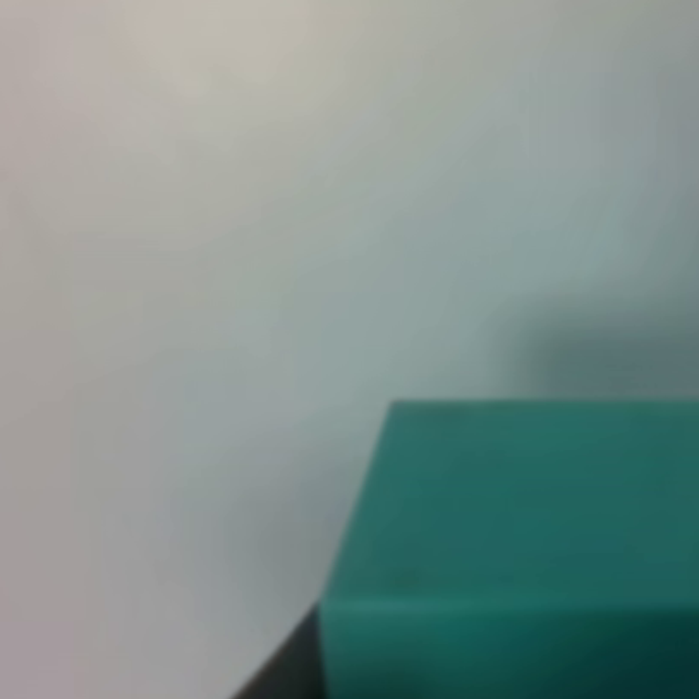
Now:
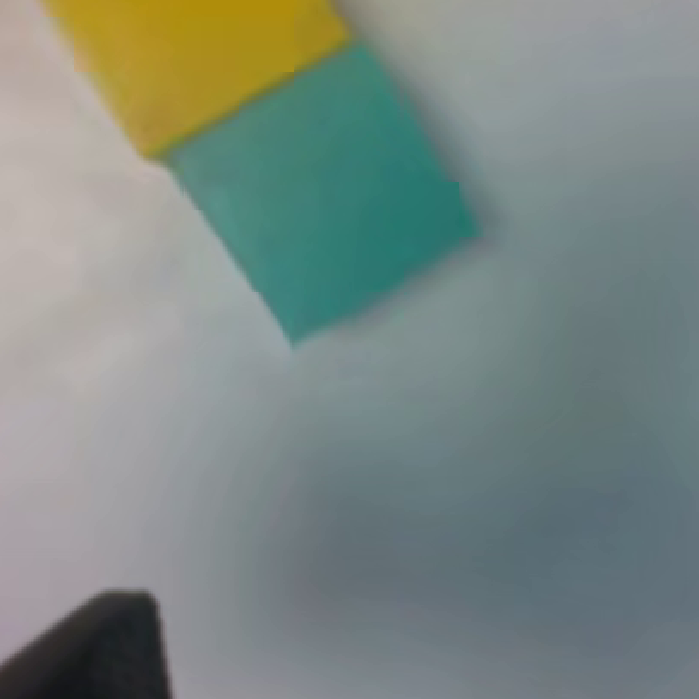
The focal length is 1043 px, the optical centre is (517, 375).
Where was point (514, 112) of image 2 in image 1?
out of view
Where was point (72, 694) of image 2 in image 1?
on the gripper
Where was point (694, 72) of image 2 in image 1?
out of view
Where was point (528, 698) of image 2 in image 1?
out of view
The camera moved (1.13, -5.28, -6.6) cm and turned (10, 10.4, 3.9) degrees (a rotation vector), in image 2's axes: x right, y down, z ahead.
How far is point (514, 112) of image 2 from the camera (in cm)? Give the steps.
Same point in image 1: out of view, so can't triangulate
Estimated depth ≈ 21.6 cm
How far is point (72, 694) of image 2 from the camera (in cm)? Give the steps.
Same point in image 1: it moves with the camera, so can't triangulate
Estimated depth ≈ 9.8 cm
